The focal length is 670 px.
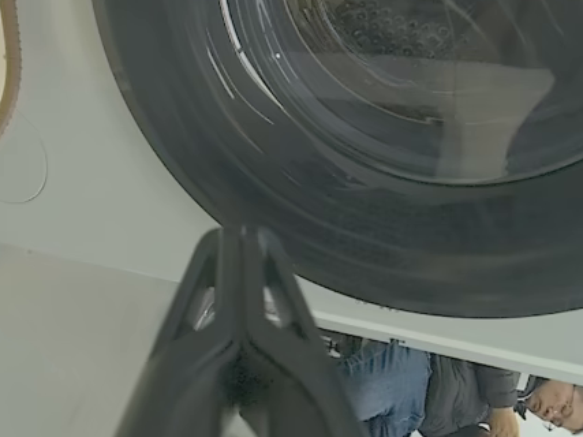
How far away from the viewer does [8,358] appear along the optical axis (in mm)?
815

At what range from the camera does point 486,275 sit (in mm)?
478

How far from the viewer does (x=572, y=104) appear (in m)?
0.448

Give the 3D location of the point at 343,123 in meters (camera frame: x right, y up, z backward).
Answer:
(0.038, 0.070, -0.494)

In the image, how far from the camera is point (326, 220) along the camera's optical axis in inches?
19.24

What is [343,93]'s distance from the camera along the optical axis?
1.598ft

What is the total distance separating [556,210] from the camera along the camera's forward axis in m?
0.456

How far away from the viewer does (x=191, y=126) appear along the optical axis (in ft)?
1.518

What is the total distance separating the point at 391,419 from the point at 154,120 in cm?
167.4

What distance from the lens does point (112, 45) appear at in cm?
43.6

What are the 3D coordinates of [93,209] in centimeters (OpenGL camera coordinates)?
(-16.8, 0.7, -55.7)

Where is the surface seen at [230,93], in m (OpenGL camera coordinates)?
(-0.044, 0.088, -0.468)

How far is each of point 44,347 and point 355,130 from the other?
1.989 ft

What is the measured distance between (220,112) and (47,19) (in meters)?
0.151

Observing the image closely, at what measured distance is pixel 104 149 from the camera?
1.714 feet

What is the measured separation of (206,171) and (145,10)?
0.397 feet

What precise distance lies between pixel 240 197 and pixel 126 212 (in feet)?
0.401

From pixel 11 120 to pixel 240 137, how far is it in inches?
8.01
